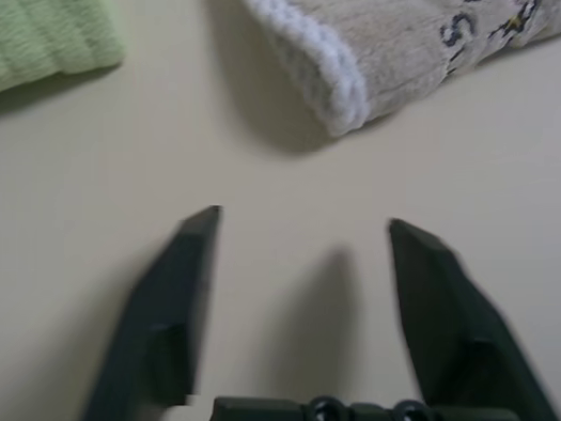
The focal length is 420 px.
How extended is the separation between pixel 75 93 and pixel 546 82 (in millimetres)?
181

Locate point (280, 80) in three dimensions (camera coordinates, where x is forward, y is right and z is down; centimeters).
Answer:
(16.3, 0.0, -5.0)

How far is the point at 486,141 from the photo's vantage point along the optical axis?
0.154m

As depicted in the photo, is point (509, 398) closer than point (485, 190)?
Yes

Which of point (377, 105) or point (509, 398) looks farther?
point (377, 105)

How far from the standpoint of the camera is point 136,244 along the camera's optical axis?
142 millimetres

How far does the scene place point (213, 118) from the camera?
158 mm

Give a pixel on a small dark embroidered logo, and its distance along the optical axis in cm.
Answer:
(482, 10), 14.7 cm

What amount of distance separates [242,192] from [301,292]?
0.040 m

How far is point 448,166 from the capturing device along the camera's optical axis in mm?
151

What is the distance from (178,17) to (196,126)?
5.3 centimetres

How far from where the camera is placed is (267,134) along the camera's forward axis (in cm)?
15.6

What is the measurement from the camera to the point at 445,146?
15.4 centimetres

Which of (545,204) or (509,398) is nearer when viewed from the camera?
(509,398)

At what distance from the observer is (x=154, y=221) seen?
14.5 centimetres

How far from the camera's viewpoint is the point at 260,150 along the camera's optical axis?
15.4 centimetres

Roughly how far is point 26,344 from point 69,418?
2.7cm

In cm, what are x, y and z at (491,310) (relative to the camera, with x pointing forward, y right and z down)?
(8.5, 4.2, 2.0)
